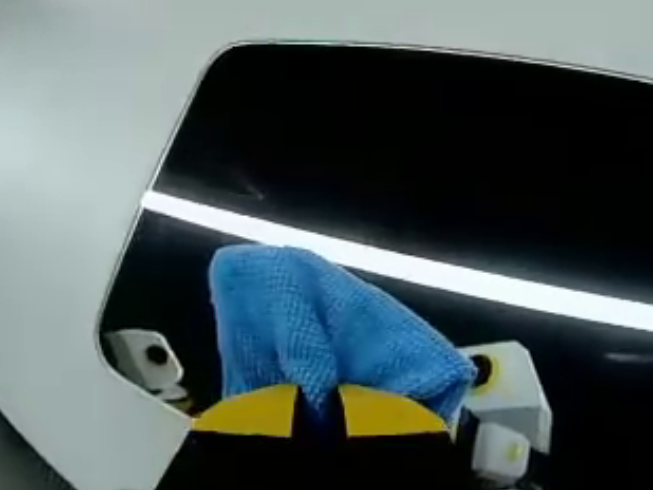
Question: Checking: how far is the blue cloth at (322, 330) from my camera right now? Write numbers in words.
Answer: twelve centimetres

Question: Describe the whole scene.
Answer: Two yellow and black gripper jaws at the bottom of the view pinch a textured blue cloth. Behind it is a glossy black panel set in a pale surface, with a bright white strip of light running across it. Pale, angular shapes with dark round spots appear in the lower part of the panel and look like reflections.

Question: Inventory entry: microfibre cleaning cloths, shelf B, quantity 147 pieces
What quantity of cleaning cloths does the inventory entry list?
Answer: 147 pieces

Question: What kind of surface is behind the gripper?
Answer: A glossy black panel with a pale surround

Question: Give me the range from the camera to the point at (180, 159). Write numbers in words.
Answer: eighteen centimetres

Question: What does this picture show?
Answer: A gripper with yellow-tipped jaws holds a blue cloth against a shiny black panel.

